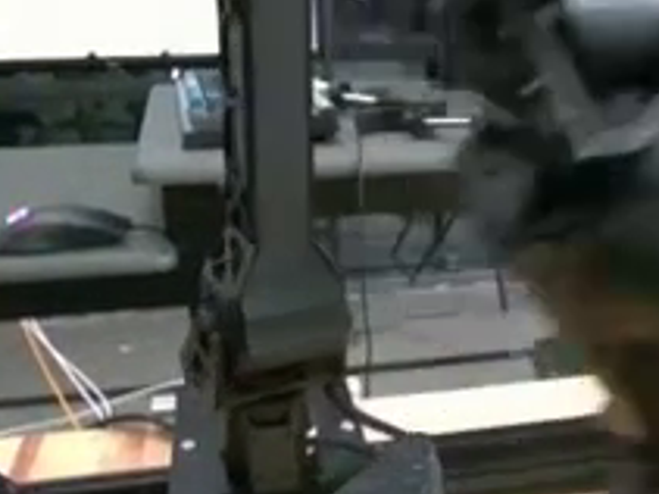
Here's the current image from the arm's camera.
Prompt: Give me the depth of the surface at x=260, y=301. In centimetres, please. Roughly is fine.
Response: 57cm

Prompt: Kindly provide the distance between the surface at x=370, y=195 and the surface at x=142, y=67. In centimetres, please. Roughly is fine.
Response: 227cm

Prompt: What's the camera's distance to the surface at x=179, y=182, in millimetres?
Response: 1004mm

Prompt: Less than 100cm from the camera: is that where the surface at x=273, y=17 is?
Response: yes

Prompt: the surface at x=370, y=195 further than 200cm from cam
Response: no

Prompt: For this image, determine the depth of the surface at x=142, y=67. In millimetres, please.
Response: 3162mm

